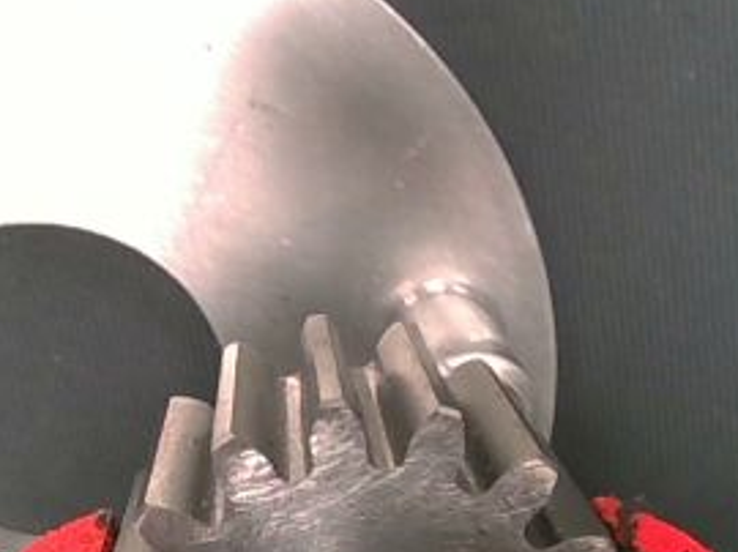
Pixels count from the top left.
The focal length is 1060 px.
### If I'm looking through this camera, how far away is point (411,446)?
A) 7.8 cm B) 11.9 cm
A

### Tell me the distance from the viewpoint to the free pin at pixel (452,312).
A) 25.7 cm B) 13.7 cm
B

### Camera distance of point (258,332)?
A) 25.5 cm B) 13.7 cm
B

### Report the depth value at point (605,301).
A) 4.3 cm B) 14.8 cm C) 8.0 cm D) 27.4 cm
B

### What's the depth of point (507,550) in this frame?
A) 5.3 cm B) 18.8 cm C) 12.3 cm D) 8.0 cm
D

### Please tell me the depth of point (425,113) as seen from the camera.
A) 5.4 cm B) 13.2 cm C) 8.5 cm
B

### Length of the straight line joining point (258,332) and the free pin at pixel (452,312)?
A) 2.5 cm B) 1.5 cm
A

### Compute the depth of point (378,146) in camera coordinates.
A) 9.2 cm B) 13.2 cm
B

